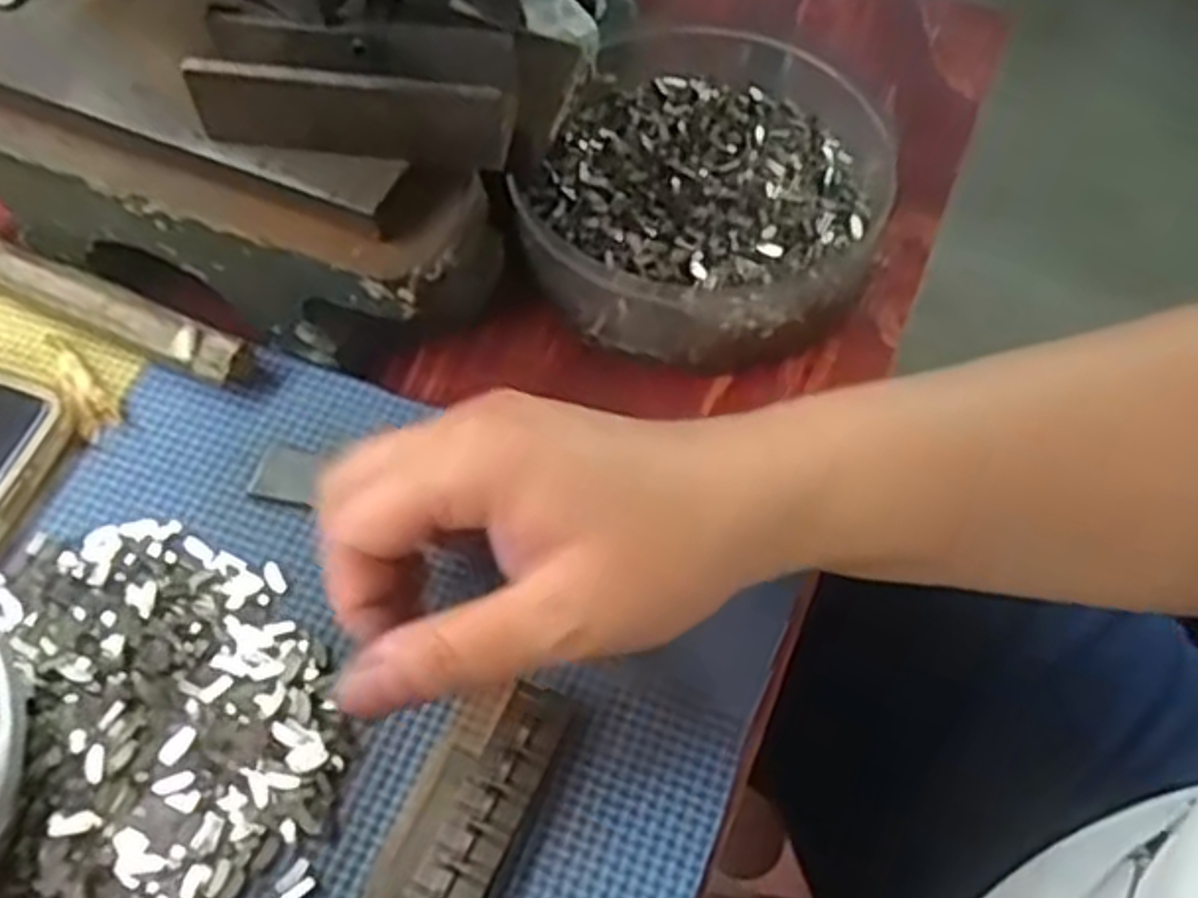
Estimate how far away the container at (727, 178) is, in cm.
43.6
